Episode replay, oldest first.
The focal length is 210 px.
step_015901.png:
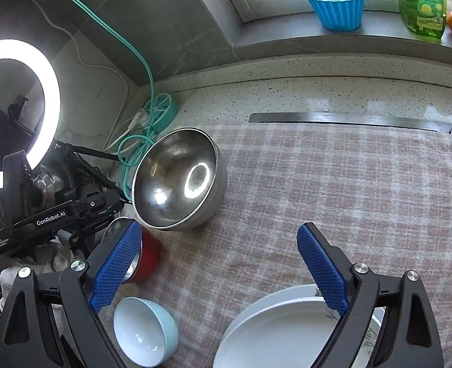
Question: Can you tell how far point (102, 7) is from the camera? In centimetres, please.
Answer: about 28.0 cm

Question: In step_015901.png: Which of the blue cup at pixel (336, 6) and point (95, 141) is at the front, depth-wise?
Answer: the blue cup at pixel (336, 6)

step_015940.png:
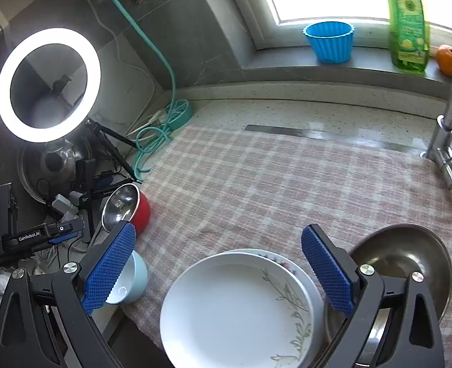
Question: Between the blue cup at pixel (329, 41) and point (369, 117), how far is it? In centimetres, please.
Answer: about 17.2 cm

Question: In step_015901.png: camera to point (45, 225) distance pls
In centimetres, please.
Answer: about 14.1 cm

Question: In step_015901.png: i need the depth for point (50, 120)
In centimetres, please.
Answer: about 27.4 cm

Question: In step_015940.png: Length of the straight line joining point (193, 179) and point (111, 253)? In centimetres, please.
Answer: about 32.2 cm

